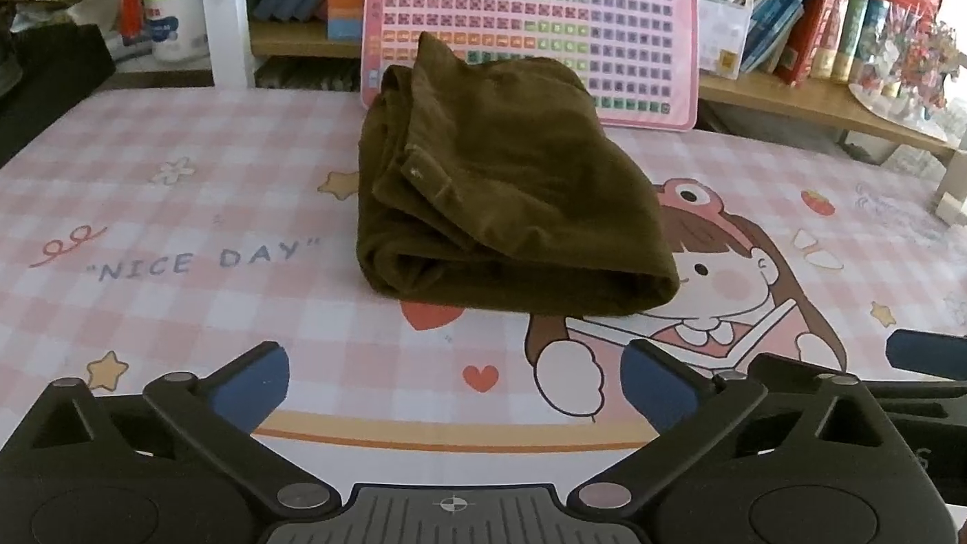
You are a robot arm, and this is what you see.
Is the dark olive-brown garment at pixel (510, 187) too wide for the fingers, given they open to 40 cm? No
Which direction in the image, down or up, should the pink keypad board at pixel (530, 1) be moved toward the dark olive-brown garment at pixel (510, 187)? Down
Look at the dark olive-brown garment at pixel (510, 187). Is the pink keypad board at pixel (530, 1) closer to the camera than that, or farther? Farther
